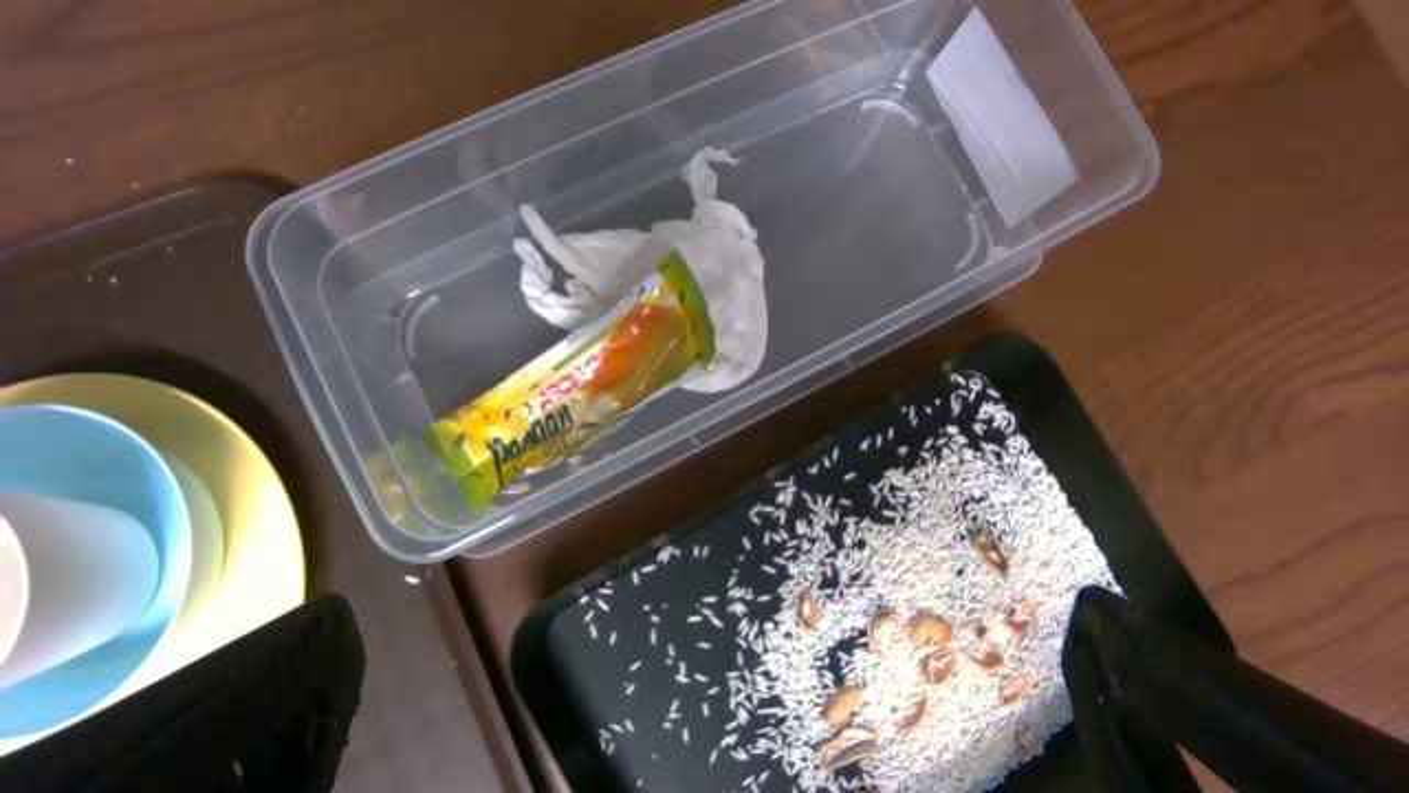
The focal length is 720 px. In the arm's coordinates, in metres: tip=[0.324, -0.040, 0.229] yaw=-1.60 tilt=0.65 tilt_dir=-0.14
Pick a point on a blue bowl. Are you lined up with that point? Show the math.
Blue bowl: at (75, 459)
Where the gripper would land if lowered vertically: (653, 581)
Gap right in the image: about -0.223 m
Gap up in the image: about 0.044 m
Image right, in the arm's axes = (cos(yaw), sin(yaw)) = (cos(-1.60), sin(-1.60)) = (-0.029, -1.000)
Image up, in the arm's axes = (-sin(yaw), cos(yaw)) = (1.000, -0.029)
Move = gap right * image right + gap up * image up = -0.223 * (-0.029, -1.000) + 0.044 * (1.000, -0.029) = (0.050, 0.222) m
Target = tip + move = (0.324, -0.040) + (0.050, 0.222) = (0.374, 0.182) m
Length of the move = sqrt(0.050^2 + 0.222^2) = 0.228 m
Lined up (within 0.02 m)? 0.228 >= 0.02, so no
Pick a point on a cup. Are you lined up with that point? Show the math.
Cup: at (60, 620)
Where the gripper would land if lowered vertically: (653, 581)
Gap right in the image: about -0.191 m
Gap up in the image: about -0.011 m
Image right, in the arm's axes = (cos(yaw), sin(yaw)) = (cos(-1.60), sin(-1.60)) = (-0.029, -1.000)
Image up, in the arm's axes = (-sin(yaw), cos(yaw)) = (1.000, -0.029)
Move = gap right * image right + gap up * image up = -0.191 * (-0.029, -1.000) + (-0.011) * (1.000, -0.029) = (-0.005, 0.191) m
Target = tip + move = (0.324, -0.040) + (-0.005, 0.191) = (0.319, 0.151) m
Length of the move = sqrt((-0.005)^2 + 0.191^2) = 0.191 m
Lined up (within 0.02 m)? 0.191 >= 0.02, so no
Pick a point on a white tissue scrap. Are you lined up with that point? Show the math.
White tissue scrap: at (712, 239)
Where the gripper would land if lowered vertically: (653, 581)
Gap right in the image: about 0.021 m
Gap up in the image: about 0.147 m
Image right, in the arm's axes = (cos(yaw), sin(yaw)) = (cos(-1.60), sin(-1.60)) = (-0.029, -1.000)
Image up, in the arm's axes = (-sin(yaw), cos(yaw)) = (1.000, -0.029)
Move = gap right * image right + gap up * image up = 0.021 * (-0.029, -1.000) + 0.147 * (1.000, -0.029) = (0.146, -0.025) m
Target = tip + move = (0.324, -0.040) + (0.146, -0.025) = (0.470, -0.065) m
Length of the move = sqrt(0.146^2 + (-0.025)^2) = 0.148 m
Lined up (within 0.02 m)? 0.148 >= 0.02, so no
